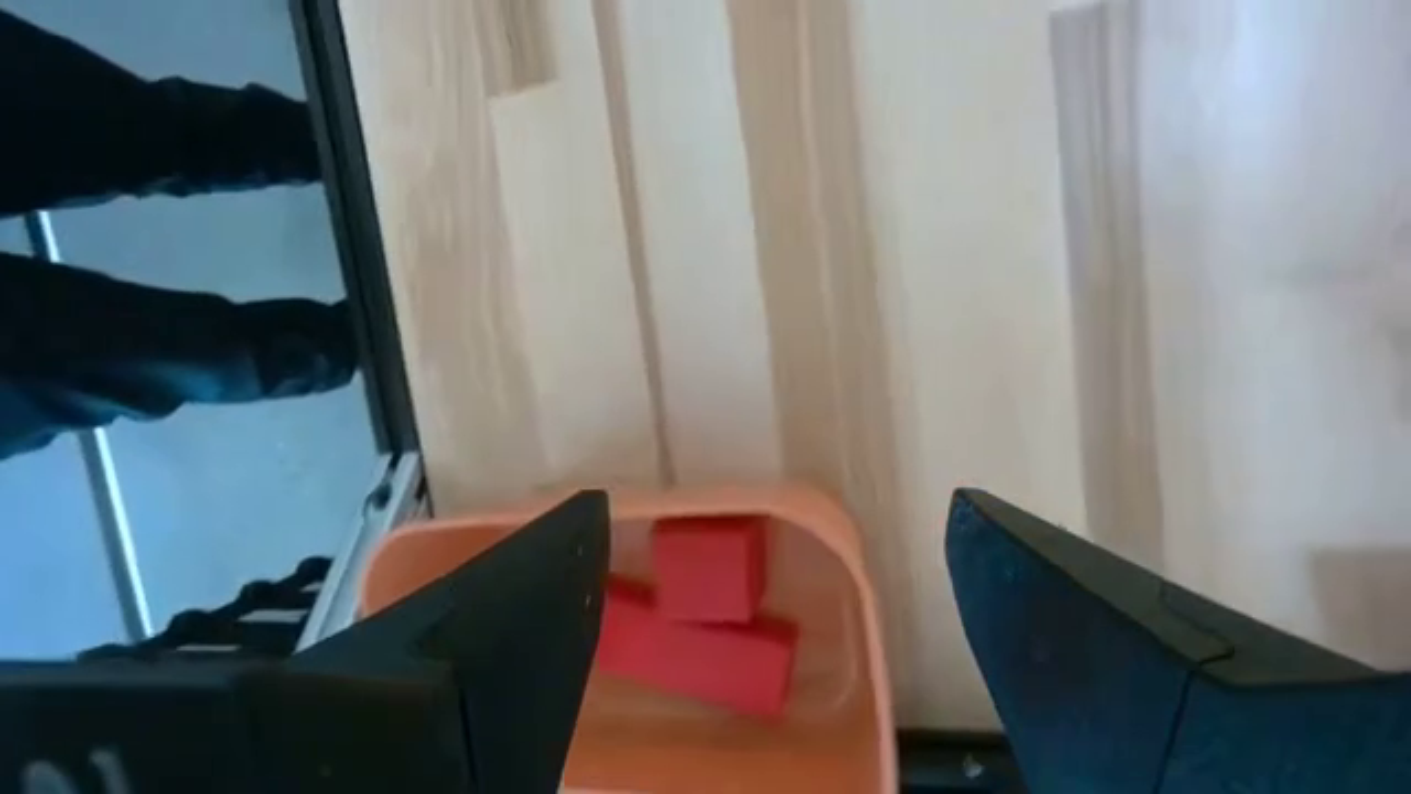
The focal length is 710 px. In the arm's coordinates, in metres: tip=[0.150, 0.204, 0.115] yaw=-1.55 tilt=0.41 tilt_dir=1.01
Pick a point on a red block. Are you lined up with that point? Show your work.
Red block: pixel (722, 664)
Where the gripper would land: (879, 410)
Offset right in the image ≈ -0.047 m
Offset up in the image ≈ -0.085 m
Image right, in the arm's axes = (cos(yaw), sin(yaw)) = (cos(-1.55), sin(-1.55)) = (0.021, -1.000)
Image up, in the arm's axes = (-sin(yaw), cos(yaw)) = (1.000, 0.021)
Move = offset right × image right + offset up × image up = -0.047 × (0.021, -1.000) + (-0.085) × (1.000, 0.021) = (-0.086, 0.045) m
Goal = tip + move = (0.150, 0.204) + (-0.086, 0.045) = (0.064, 0.249) m
Distance to move = √((-0.086)² + 0.045²) = 0.097 m
Lined up (within 0.02 m)? 0.097 ≥ 0.02, so no
